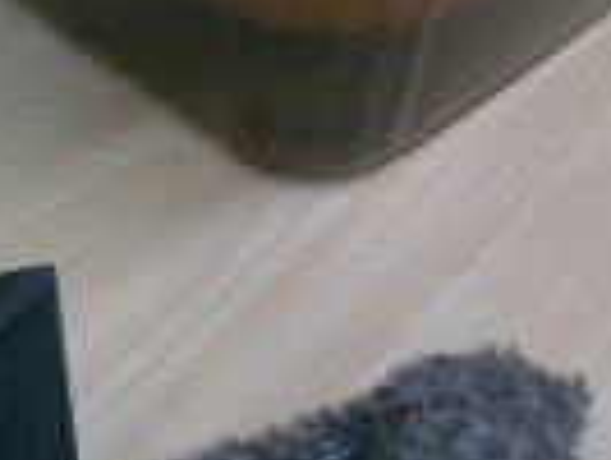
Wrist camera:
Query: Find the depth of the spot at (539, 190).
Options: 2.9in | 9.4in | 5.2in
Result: 9.4in
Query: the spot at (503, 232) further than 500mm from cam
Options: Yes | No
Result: No
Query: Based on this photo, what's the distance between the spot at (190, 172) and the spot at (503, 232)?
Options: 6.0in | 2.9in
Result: 2.9in
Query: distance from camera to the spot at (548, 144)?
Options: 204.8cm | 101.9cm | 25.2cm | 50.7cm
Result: 25.2cm
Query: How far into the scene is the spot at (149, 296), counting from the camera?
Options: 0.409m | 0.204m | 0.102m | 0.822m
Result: 0.204m
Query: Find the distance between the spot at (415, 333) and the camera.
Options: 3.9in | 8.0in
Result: 8.0in
